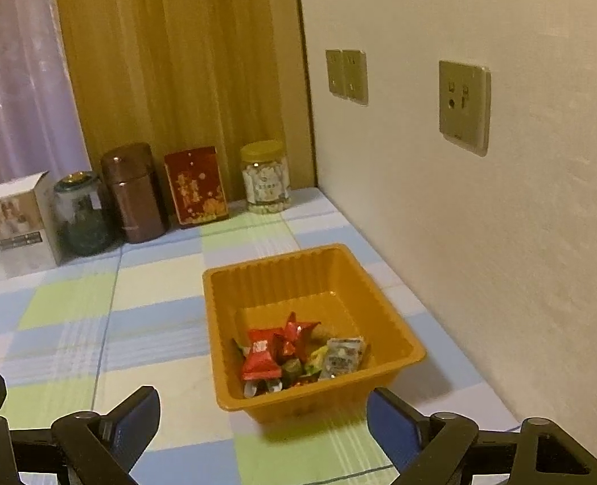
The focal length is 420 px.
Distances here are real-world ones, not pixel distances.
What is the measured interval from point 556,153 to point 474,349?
0.880 ft

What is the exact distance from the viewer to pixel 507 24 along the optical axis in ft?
1.027

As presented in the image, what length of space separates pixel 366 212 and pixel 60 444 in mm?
728

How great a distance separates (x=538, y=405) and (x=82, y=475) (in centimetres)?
43.2

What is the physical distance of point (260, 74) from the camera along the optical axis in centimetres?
88.5

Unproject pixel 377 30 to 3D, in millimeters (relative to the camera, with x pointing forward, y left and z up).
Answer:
(556, -117, 309)

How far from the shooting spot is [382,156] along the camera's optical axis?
0.650 meters

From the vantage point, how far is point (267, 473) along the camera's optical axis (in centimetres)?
37.0

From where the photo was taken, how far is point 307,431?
0.415 meters

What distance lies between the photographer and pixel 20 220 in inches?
28.83

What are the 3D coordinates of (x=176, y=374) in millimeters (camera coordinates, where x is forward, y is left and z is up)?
(506, 154, -166)

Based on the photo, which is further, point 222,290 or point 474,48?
point 222,290

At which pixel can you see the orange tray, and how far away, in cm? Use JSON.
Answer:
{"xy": [311, 342], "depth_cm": 52.5}

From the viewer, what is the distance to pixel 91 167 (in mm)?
861

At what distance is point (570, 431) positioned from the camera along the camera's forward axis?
312mm

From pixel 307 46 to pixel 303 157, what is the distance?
0.264m

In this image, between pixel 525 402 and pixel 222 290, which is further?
pixel 222 290

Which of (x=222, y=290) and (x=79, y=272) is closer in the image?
(x=222, y=290)
